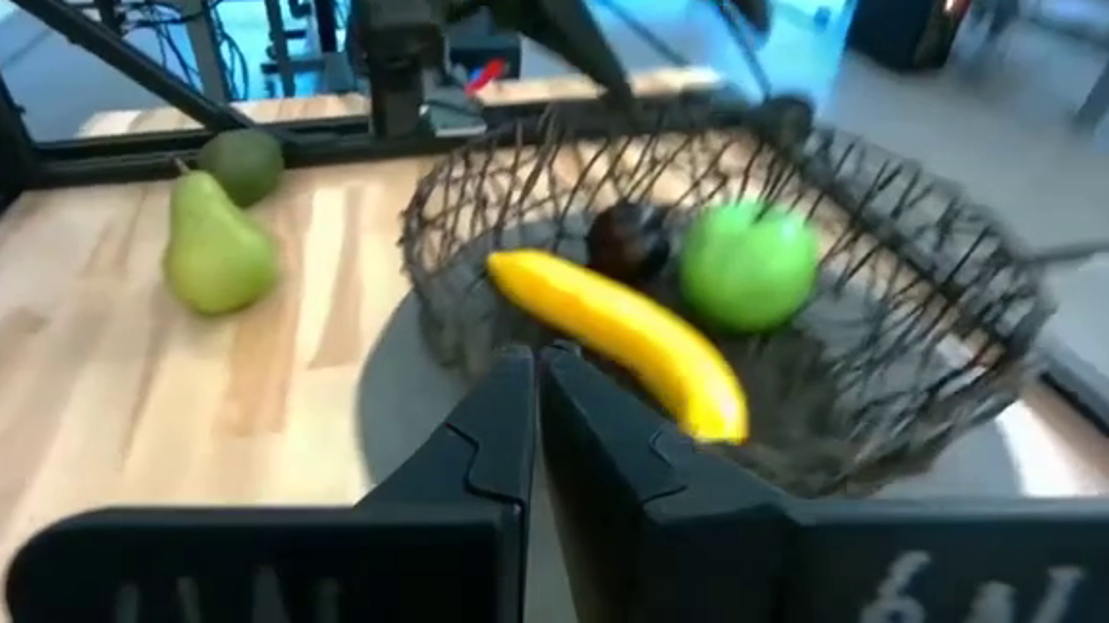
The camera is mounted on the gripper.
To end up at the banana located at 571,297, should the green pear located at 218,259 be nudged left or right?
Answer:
Right.
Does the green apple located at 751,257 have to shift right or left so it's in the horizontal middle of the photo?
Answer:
Left.
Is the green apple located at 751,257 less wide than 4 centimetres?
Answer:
Nope.
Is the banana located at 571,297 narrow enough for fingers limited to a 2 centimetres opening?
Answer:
Nope.
